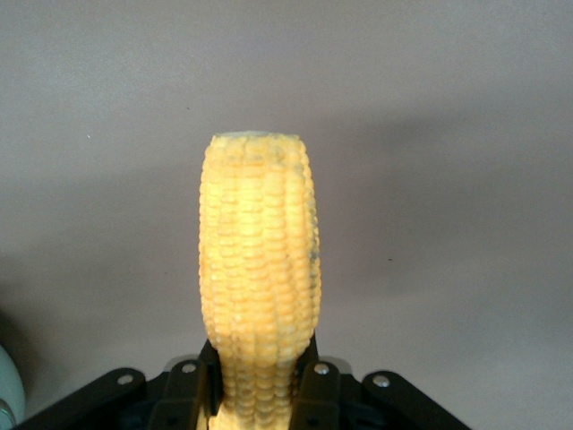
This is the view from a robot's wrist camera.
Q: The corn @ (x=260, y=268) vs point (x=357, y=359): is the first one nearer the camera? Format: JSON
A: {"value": true}
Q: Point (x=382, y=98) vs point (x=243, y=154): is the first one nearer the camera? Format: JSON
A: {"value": false}
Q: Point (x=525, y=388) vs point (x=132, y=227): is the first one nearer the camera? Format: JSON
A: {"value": false}
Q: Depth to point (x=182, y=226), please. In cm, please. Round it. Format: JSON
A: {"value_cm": 31}
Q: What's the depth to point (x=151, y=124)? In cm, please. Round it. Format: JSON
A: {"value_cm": 28}
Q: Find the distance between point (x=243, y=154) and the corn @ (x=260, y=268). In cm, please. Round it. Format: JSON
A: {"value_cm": 4}
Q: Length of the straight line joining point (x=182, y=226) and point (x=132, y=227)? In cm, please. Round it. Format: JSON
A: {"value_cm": 4}
